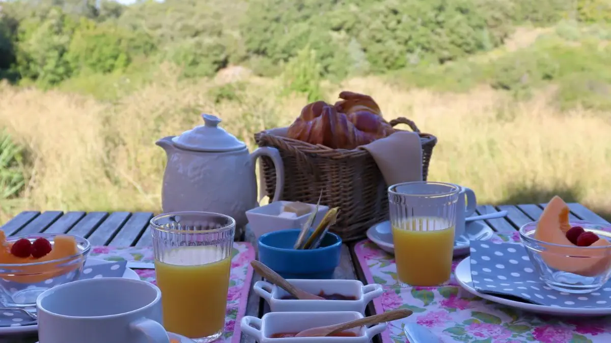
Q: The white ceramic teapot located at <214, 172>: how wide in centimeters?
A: Just about 15.6 cm.
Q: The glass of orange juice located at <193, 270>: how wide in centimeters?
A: Just about 7.3 cm.
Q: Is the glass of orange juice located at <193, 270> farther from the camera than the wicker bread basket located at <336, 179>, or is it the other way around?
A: That would be the wicker bread basket.
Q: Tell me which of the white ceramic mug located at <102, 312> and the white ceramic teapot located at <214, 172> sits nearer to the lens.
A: That would be the white ceramic mug.
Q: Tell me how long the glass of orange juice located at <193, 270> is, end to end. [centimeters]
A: Roughly 12.9 cm.
